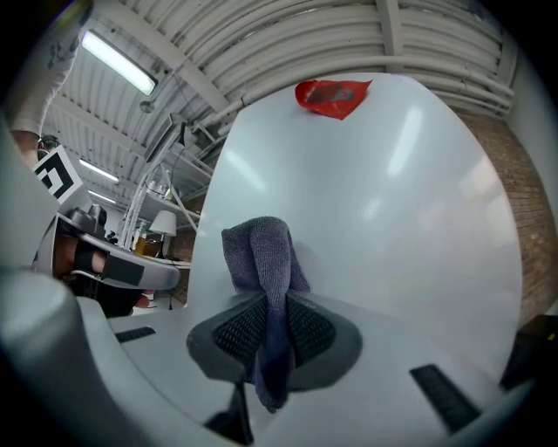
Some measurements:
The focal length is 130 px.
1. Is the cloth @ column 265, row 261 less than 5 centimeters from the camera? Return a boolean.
False
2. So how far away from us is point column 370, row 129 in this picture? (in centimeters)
Its depth is about 13.7 centimeters.
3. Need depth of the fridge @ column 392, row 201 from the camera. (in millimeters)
Close to 107 millimeters.
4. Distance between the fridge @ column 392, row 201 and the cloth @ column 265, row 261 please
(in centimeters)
I'd say 13.6 centimeters.
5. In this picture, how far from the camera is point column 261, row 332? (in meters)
That's 0.088 meters.
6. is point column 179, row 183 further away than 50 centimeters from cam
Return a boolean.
True
